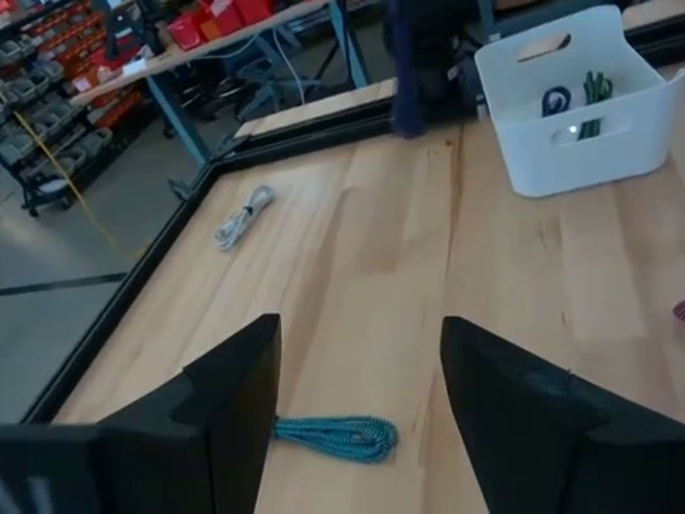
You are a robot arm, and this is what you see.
Is the white bin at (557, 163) sitting left or right of the fingertips?
(A) right (B) left
Answer:
(A) right
If we only count the gripper's forward direction, how far is the white bin from the fingertips?
(A) 14.0 centimetres (B) 30.7 centimetres
Answer:
(B) 30.7 centimetres
